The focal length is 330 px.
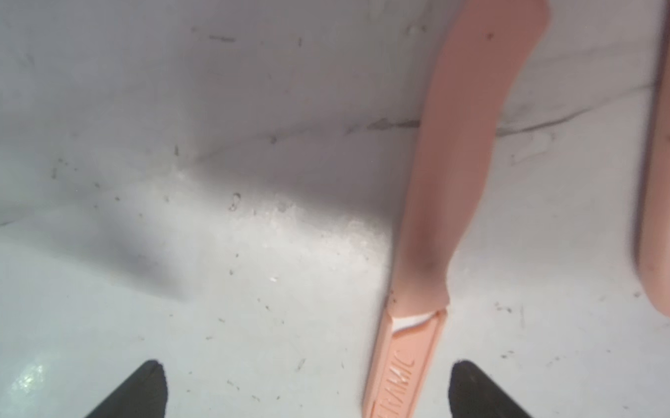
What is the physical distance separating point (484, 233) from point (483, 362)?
58mm

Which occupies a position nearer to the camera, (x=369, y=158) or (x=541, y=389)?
(x=369, y=158)

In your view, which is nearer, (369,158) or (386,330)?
(369,158)

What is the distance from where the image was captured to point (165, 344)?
0.392 ft

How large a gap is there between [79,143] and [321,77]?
0.06 meters

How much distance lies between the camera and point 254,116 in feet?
0.27

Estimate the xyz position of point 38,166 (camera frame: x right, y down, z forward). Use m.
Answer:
(-0.079, -0.011, 0.083)

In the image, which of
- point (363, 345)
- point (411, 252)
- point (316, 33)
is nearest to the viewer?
point (316, 33)

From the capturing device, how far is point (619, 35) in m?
0.08

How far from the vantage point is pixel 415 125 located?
8.6cm

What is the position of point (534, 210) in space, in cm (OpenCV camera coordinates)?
(5.8, 0.0, 10.2)

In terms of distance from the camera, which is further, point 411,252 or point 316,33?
point 411,252

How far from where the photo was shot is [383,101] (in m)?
0.08

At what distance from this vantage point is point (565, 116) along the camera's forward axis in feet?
0.29

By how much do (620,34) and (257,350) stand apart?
0.14m

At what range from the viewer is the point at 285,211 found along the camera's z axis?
96 millimetres

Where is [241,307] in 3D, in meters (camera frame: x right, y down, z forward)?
(-0.032, 0.031, 0.113)

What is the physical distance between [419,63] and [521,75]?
0.082ft

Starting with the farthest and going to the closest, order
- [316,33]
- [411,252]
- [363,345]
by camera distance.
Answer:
[363,345] → [411,252] → [316,33]

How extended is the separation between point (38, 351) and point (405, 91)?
151 mm

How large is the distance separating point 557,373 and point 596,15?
0.405 ft

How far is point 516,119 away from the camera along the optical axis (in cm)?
8.8

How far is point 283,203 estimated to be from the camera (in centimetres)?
9.5
